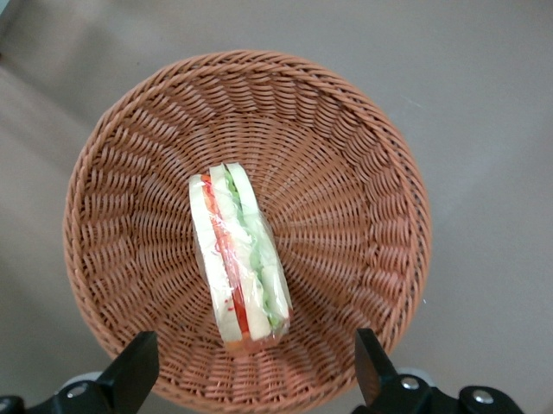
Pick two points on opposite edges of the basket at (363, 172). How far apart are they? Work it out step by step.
True size: about 29.2 cm
Edge pixels: (63, 232), (430, 232)
Size in pixels = 430 - 63 = 367 px
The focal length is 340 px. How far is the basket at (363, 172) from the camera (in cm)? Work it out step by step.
Distance from the camera = focal length * true size / size in pixels = 340 * 29.2 / 367 = 27.1 cm
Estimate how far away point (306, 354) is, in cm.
29.8
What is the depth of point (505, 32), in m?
0.301
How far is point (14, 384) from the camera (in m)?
0.338
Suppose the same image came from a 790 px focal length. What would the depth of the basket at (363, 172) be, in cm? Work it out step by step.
Distance from the camera = focal length * true size / size in pixels = 790 * 29.2 / 367 = 62.9 cm
